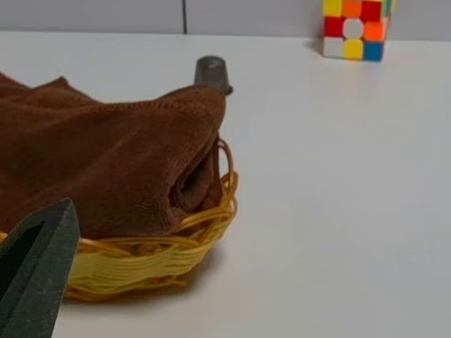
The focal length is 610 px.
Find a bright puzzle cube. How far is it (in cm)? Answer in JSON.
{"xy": [359, 3], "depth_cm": 54.3}
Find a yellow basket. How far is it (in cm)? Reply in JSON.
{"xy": [134, 262], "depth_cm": 25.8}
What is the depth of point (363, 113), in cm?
47.3
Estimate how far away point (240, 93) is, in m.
0.507
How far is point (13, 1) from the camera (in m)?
0.625
